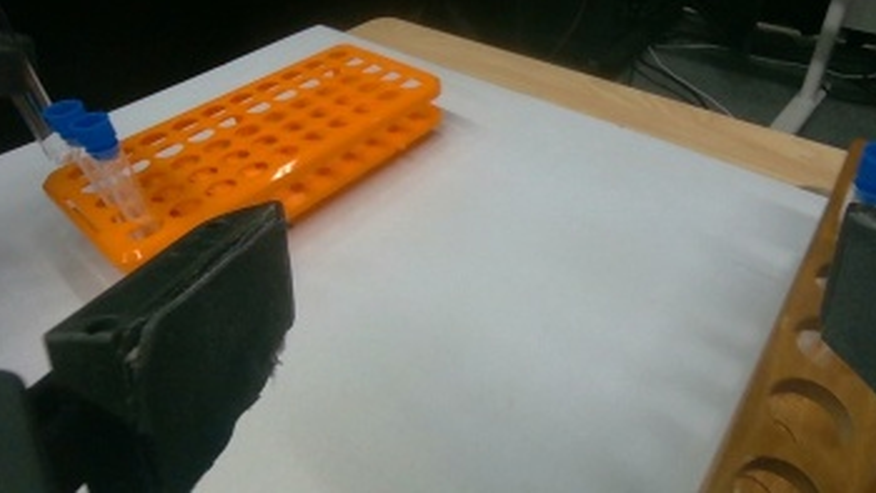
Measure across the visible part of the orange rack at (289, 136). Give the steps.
True size ≈ 24.3 cm
Opposite edges: (86, 234), (436, 78)
Apparent size = sqrt((436 - 86)^2 + (234 - 78)^2) = 383 px
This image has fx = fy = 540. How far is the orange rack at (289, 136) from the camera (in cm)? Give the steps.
Depth = focal length * true size / apparent size = 540 * 24.3 / 383 = 34.3 cm
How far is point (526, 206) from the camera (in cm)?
37.1
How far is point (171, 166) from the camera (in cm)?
34.3
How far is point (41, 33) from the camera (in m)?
0.906
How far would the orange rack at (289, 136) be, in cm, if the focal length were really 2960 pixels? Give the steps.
Depth = focal length * true size / apparent size = 2960 * 24.3 / 383 = 187.8 cm
